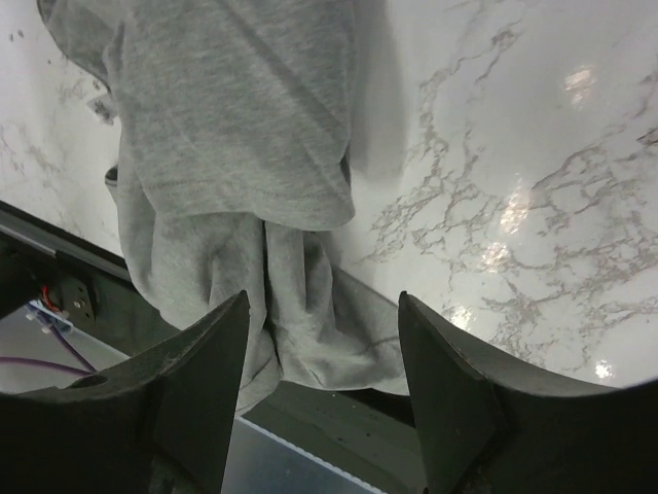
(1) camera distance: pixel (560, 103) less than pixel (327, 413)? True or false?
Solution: True
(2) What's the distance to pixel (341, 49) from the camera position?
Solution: Looking through the camera, pixel (341, 49) is about 177 mm away.
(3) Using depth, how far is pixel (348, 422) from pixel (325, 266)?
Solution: Measured in 3D, the distance from pixel (348, 422) to pixel (325, 266) is 187 mm.
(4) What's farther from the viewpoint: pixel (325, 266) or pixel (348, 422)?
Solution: Comparing pixel (325, 266) with pixel (348, 422), the object at greater depth is pixel (348, 422).
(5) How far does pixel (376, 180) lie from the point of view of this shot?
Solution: The z-distance from the camera to pixel (376, 180) is 238 mm.
